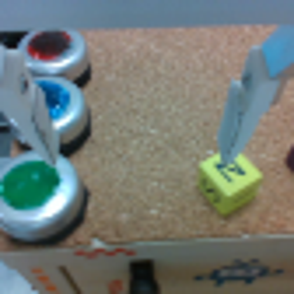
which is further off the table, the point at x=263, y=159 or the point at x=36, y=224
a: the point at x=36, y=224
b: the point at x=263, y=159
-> a
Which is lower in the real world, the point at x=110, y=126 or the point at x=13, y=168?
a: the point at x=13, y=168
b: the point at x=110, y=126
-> b
